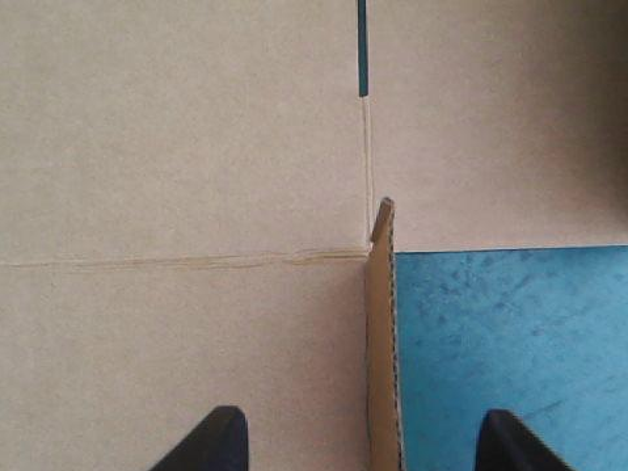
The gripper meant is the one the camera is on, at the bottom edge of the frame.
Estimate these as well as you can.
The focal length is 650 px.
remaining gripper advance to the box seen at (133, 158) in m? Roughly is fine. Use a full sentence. Along the gripper's pointing direction, the box seen at (133, 158) lies ahead of the fingertips by 0.15 m.
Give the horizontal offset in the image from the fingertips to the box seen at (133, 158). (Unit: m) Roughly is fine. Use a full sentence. For the fingers to line up with the box seen at (133, 158), the hand should shift 0.09 m left.
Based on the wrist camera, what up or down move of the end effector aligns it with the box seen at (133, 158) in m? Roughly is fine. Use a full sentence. In the gripper's frame, the box seen at (133, 158) sits relative to its pointing line, up or down, at 0.03 m up.
